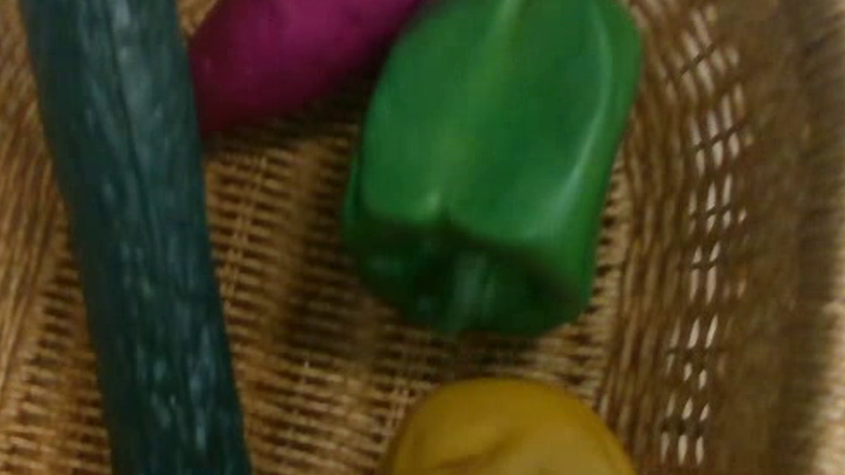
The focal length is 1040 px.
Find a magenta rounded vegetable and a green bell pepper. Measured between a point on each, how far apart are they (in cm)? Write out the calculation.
Magenta rounded vegetable: at (286, 37), depth ≈ 27.8 cm
Green bell pepper: at (505, 97), depth ≈ 23.5 cm
Gap in the image plane ≈ 5.8 cm
Depth gap = 27.8 − 23.5 = 4.3 cm
Distance = √(gap in the image plane² + depth gap²) = √(5.8² + 4.3²) = 7.2 cm
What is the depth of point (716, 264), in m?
0.26
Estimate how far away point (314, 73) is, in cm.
28.6
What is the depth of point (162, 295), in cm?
24.4
